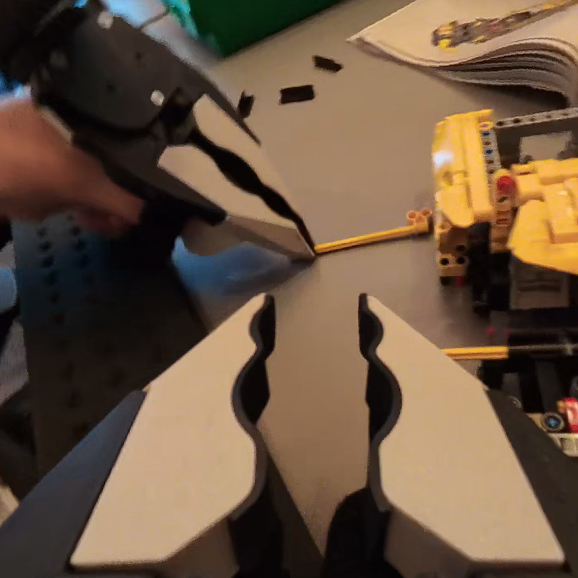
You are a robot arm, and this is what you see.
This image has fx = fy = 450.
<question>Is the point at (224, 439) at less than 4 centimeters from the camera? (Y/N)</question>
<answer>N</answer>
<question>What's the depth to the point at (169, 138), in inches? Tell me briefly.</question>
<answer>Looking through the camera, the point at (169, 138) is about 10.3 inches away.</answer>
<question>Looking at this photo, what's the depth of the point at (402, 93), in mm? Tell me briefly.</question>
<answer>The estimated depth of the point at (402, 93) from the camera is 387 millimeters.</answer>
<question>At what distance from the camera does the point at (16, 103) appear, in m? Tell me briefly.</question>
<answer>The distance from the camera to the point at (16, 103) is 0.258 meters.</answer>
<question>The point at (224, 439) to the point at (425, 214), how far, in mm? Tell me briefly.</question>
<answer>The Euclidean distance from the point at (224, 439) to the point at (425, 214) measures 227 millimeters.</answer>
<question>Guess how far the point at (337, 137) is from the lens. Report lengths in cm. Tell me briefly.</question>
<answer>Measured from the camera, the point at (337, 137) is 36.9 centimeters away.</answer>
